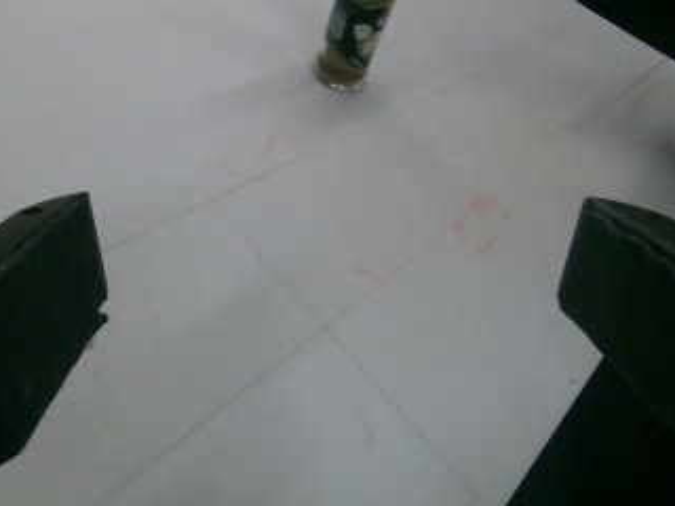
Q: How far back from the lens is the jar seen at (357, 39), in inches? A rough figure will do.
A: 12 in
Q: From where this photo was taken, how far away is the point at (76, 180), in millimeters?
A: 225 mm
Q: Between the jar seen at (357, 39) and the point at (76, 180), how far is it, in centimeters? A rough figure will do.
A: 19 cm
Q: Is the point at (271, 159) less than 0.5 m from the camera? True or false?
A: True
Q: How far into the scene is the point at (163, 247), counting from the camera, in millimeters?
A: 219 mm
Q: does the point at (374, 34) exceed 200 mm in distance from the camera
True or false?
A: True
